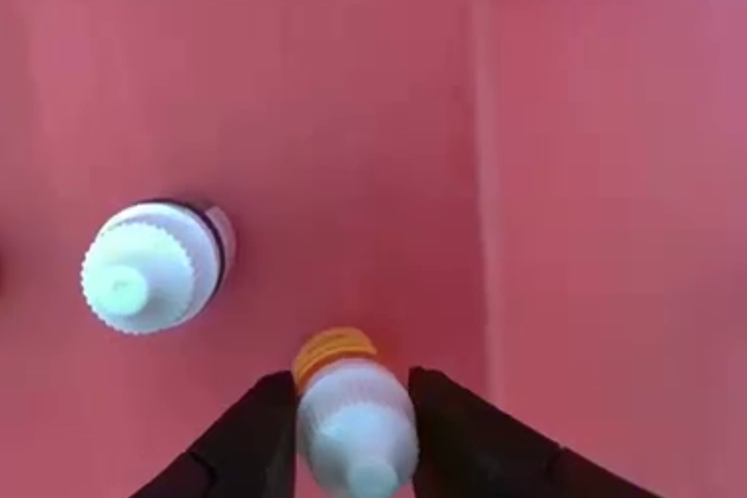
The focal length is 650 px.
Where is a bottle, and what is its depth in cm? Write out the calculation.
Position in the image: (345, 429)
Opposite edges: (298, 420), (413, 414)
Size in the image = sqrt((413 - 298)^2 + (420 - 414)^2) = 115 px
True size ≈ 1.6 cm
Distance from the camera = focal length * true size / size in the image = 650 * 1.6 / 115 = 9.0 cm
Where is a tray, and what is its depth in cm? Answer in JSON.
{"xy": [600, 148], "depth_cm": 11.7}
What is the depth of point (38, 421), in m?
0.13
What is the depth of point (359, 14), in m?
0.11
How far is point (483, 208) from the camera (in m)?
0.12
